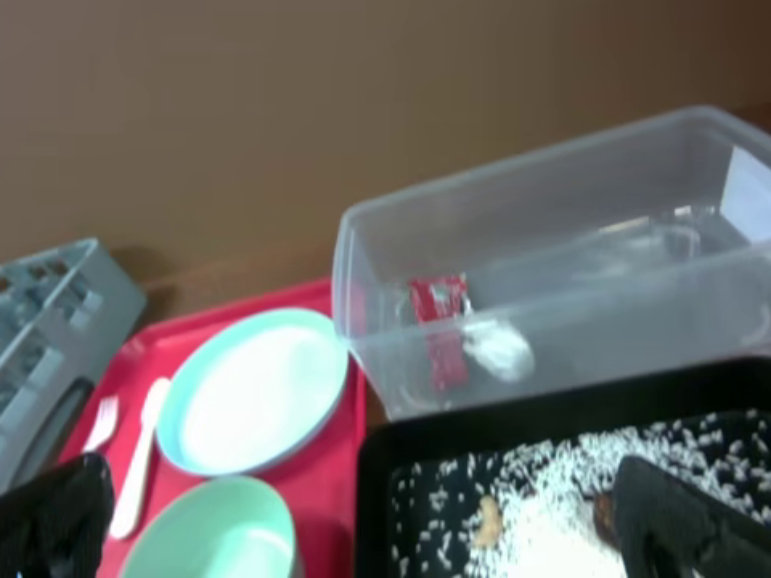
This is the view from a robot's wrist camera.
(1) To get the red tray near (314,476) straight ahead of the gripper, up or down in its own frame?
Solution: down
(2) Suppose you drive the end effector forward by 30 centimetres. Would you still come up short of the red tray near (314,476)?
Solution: no
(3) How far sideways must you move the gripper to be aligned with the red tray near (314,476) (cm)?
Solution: 3.7 centimetres left
